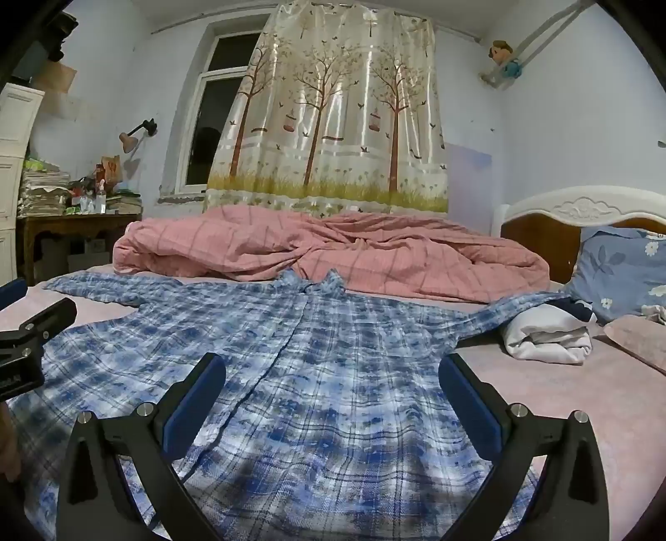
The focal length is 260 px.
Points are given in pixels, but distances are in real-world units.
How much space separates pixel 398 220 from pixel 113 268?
1.096 metres

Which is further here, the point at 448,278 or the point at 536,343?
the point at 448,278

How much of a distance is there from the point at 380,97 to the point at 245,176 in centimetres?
86.1

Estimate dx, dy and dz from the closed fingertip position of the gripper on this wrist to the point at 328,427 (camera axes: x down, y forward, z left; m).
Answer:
(0.090, 0.067, 0.004)

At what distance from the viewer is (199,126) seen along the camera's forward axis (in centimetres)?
142.3

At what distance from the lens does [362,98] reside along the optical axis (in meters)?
1.121

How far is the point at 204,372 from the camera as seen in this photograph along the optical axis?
0.087m

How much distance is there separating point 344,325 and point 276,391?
10.11 inches

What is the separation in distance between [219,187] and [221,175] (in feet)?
0.218

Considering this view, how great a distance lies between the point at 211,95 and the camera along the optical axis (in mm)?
1368

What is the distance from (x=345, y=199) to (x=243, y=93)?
0.904 meters

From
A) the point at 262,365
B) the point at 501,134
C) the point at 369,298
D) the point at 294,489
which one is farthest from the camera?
the point at 501,134

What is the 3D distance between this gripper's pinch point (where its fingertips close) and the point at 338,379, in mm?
175

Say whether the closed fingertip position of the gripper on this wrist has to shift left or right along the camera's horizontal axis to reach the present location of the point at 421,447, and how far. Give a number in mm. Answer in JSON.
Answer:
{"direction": "right", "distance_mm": 69}

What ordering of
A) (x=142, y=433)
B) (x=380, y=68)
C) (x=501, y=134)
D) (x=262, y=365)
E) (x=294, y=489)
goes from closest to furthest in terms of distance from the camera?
(x=142, y=433)
(x=294, y=489)
(x=262, y=365)
(x=380, y=68)
(x=501, y=134)

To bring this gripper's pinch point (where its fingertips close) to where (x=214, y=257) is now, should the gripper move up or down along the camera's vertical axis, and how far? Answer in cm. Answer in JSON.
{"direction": "up", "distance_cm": 10.6}

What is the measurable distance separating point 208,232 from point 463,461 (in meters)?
0.791

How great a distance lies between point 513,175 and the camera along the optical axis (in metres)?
1.241

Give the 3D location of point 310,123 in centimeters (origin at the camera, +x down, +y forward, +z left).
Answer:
(-91.4, 128.6, 12.6)

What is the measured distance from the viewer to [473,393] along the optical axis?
0.078 metres

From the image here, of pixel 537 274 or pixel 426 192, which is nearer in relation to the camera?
pixel 537 274

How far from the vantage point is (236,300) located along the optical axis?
544 mm

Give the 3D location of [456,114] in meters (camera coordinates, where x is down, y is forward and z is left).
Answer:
(-1.091, 1.275, -0.808)

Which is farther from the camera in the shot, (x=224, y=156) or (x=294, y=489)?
(x=224, y=156)

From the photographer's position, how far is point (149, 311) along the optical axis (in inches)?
15.34

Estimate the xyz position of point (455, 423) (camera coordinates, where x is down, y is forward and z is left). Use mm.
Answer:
(139, 201, -120)

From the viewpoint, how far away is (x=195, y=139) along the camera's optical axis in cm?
144.2
